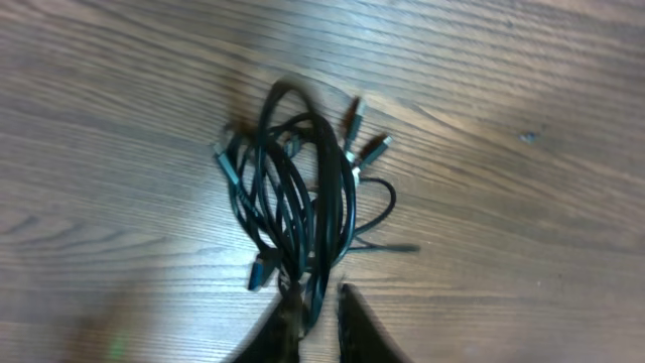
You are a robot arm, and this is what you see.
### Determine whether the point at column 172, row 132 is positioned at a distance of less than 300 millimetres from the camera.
Yes

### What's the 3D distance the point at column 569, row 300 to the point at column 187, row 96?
roughly 464 millimetres

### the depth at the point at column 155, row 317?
It's roughly 312 millimetres from the lens.

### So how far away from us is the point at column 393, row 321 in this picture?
Depth: 359 millimetres.

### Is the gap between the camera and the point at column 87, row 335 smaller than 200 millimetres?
No

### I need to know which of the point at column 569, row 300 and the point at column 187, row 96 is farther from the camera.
Farther: the point at column 569, row 300

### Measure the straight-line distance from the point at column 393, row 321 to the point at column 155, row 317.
~244 millimetres

